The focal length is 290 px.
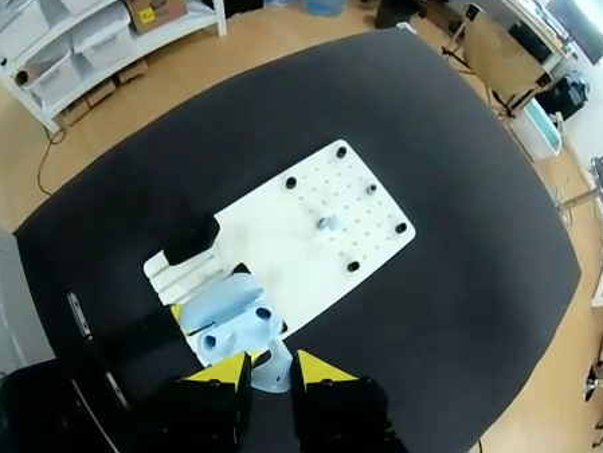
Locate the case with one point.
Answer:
[228, 319]

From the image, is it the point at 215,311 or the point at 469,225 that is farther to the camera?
the point at 469,225

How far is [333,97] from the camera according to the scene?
393mm

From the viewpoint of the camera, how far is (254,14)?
1.472m

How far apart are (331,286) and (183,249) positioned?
0.164 meters

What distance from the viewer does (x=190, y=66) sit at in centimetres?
129.5

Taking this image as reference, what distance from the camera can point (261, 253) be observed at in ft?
1.014

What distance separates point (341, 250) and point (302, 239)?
46 millimetres

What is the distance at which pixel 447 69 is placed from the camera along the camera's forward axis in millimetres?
463

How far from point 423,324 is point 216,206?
0.291 metres

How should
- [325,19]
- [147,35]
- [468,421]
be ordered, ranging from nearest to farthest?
[468,421] → [147,35] → [325,19]

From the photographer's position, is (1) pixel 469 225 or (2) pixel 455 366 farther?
(1) pixel 469 225

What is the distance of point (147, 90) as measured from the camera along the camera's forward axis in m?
1.229

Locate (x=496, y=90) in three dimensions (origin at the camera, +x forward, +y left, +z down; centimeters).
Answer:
(109.9, -101.9, -72.9)

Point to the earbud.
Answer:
(269, 363)

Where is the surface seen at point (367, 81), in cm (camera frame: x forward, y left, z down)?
(41.3, -10.9, -23.8)

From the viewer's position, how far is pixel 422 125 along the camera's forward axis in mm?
401

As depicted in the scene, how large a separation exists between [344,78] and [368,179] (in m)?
0.185

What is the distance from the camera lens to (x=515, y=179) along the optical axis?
0.406 metres
